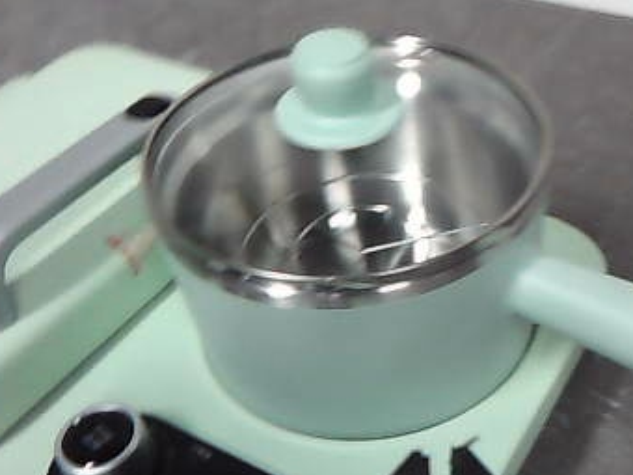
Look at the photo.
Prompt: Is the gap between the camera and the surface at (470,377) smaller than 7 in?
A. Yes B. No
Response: B.

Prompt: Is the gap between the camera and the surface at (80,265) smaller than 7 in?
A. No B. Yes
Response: A.

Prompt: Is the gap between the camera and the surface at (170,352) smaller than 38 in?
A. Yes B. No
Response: A.

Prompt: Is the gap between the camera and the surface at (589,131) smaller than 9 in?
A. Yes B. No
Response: B.

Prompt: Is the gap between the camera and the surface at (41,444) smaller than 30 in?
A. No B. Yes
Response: B.

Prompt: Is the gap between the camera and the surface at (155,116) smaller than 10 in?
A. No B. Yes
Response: A.

